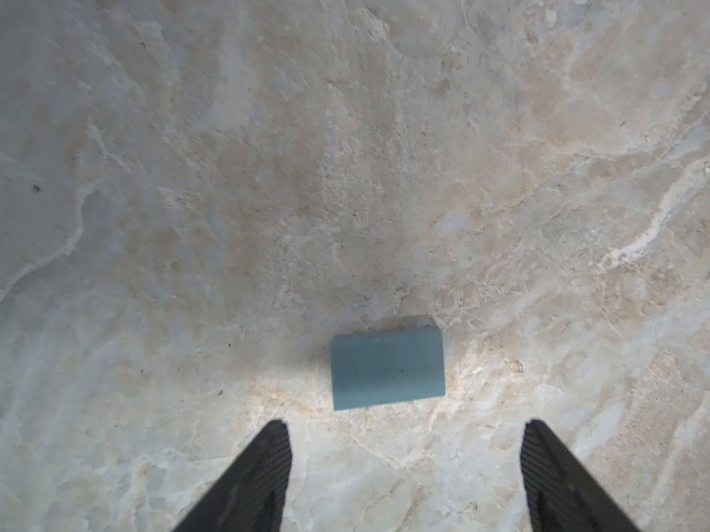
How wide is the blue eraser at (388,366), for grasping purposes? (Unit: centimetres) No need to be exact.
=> 3 cm
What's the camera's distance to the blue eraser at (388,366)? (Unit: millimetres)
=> 143 mm
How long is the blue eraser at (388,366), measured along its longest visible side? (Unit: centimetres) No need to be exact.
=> 4 cm
